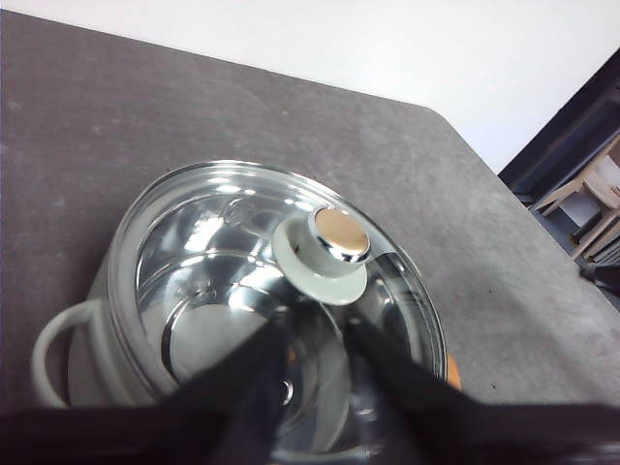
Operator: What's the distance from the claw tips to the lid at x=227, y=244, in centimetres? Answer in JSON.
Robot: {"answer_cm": 24.8}
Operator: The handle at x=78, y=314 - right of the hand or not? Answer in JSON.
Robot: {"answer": false}
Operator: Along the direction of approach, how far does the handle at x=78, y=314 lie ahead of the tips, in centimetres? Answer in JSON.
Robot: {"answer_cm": 9.3}
